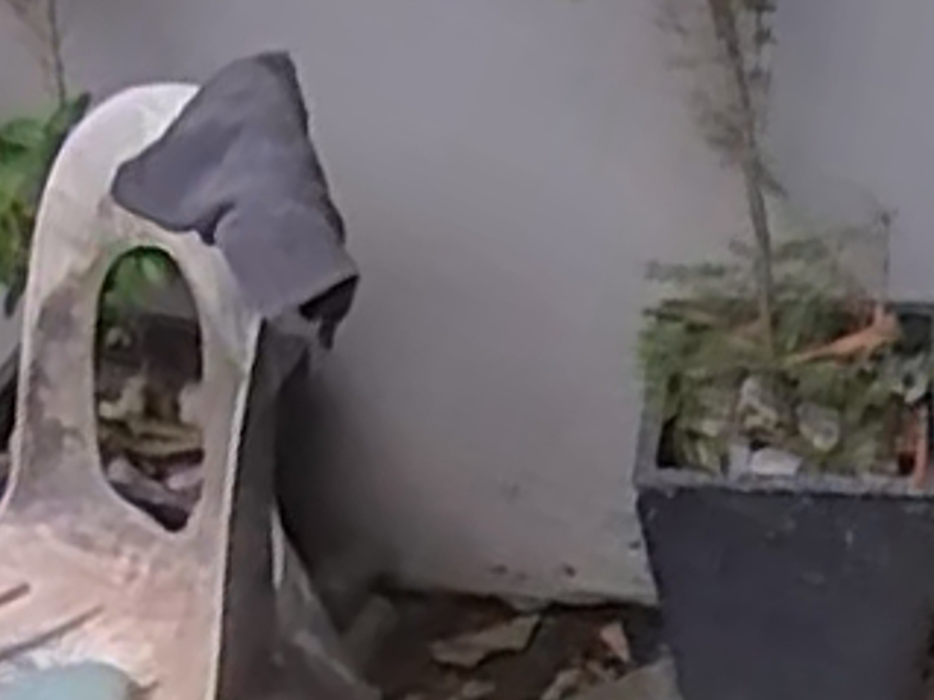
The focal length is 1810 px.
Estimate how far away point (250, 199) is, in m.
1.258
